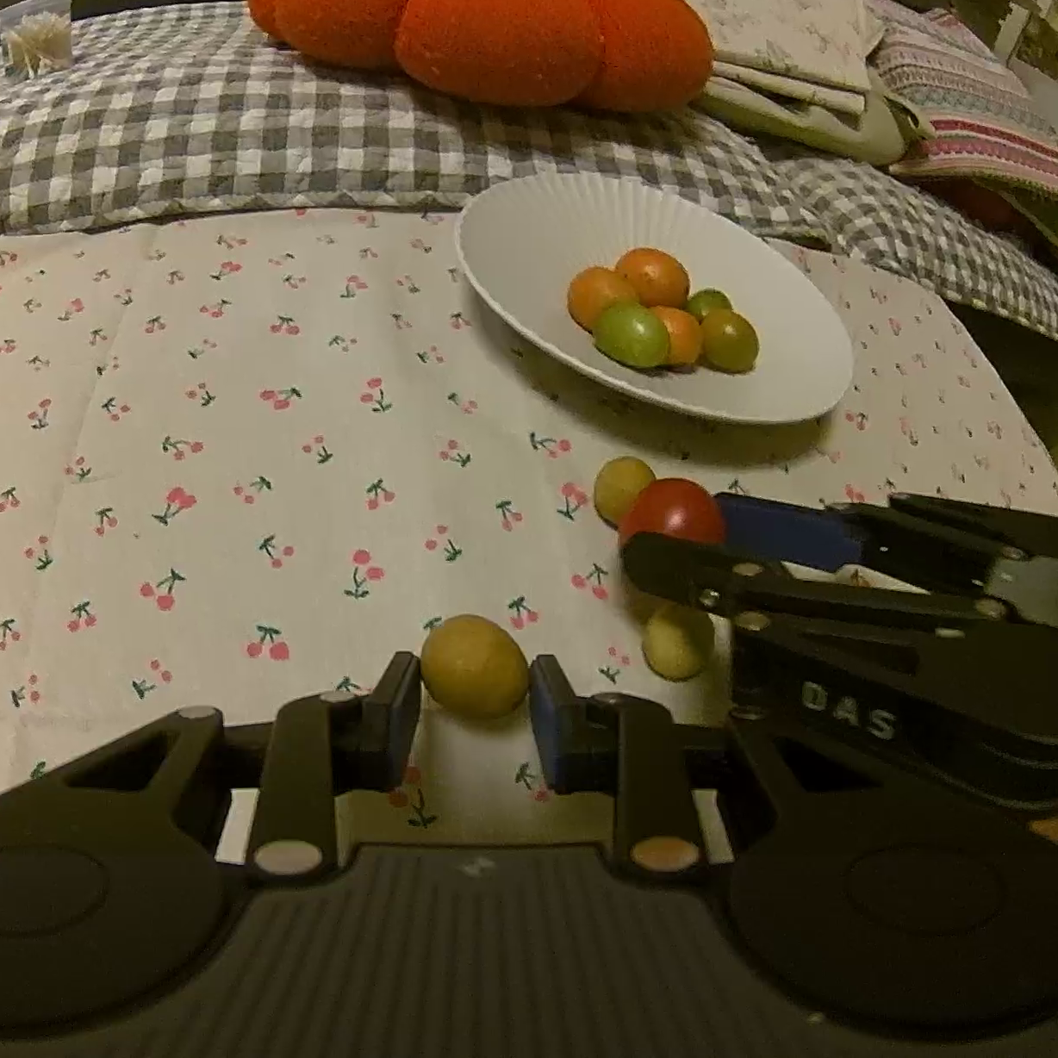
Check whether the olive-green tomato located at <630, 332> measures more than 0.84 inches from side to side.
Yep
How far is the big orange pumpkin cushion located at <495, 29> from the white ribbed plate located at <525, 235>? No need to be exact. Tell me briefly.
Close to 6 inches.
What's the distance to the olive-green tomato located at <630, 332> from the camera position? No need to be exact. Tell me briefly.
The depth is 10 inches.
